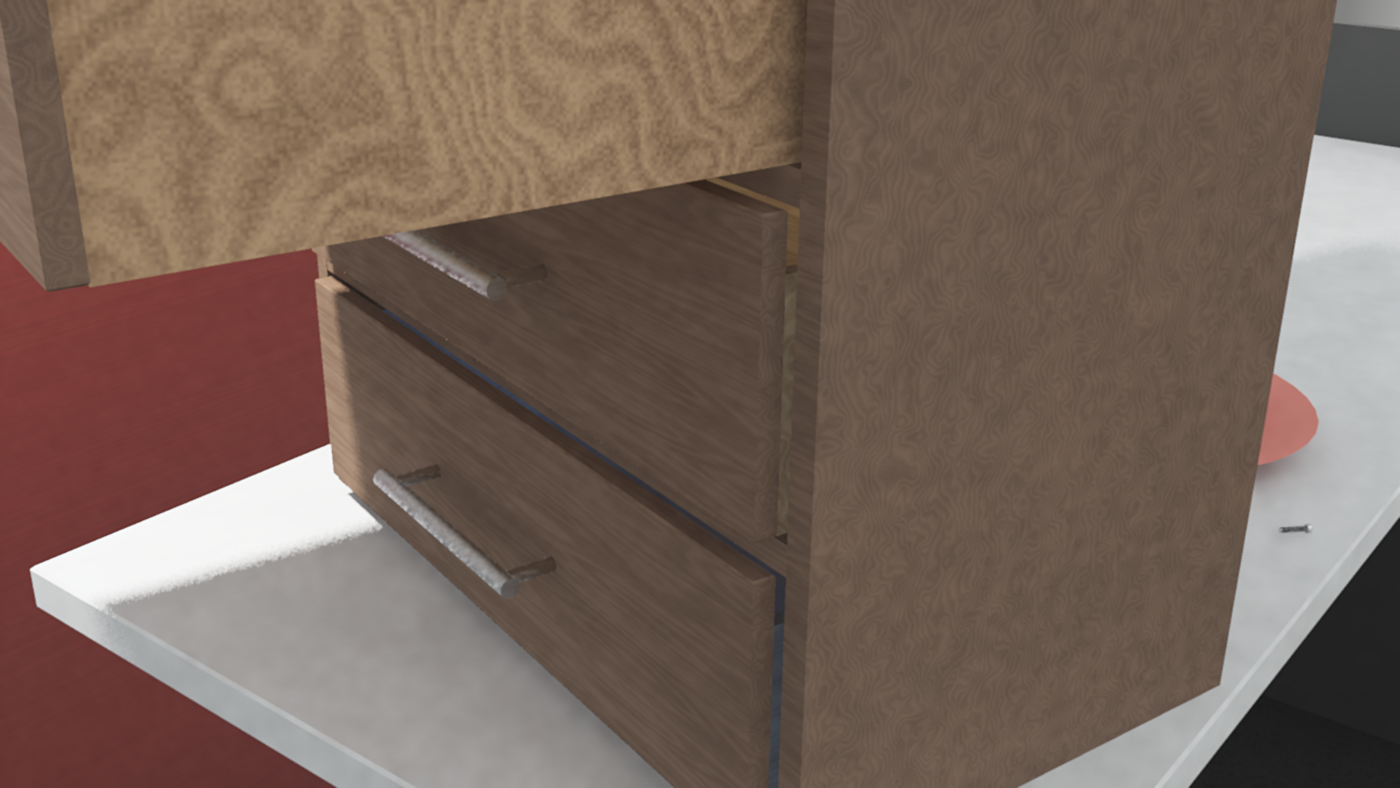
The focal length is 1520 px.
Input: Compute the depth of the spot at pixel (358,84) in camera coordinates.
a: 1927 mm b: 459 mm c: 224 mm d: 941 mm
Output: b: 459 mm
Input: between the spot at pixel (1074,27) and the spot at pixel (349,361) which is further from camera
a: the spot at pixel (1074,27) b: the spot at pixel (349,361)
Output: b: the spot at pixel (349,361)
Input: I need to know if the spot at pixel (32,163) is closer than 200 mm to the camera.
a: No b: Yes
Output: a: No
Input: Find the distance between the spot at pixel (989,714) and the camera.
a: 718 mm b: 386 mm
Output: a: 718 mm
Input: Measure the spot at pixel (1001,384) to the spot at pixel (32,163), straight line.
a: 390 mm b: 840 mm c: 181 mm
Output: a: 390 mm
Input: Measure the straight-line distance from the spot at pixel (989,714) to the spot at pixel (1321,335).
a: 478 mm b: 772 mm c: 296 mm
Output: b: 772 mm
Input: Give the range difference of the spot at pixel (1321,335) relative to the spot at pixel (1001,384).
a: 696 mm b: 1515 mm
Output: a: 696 mm
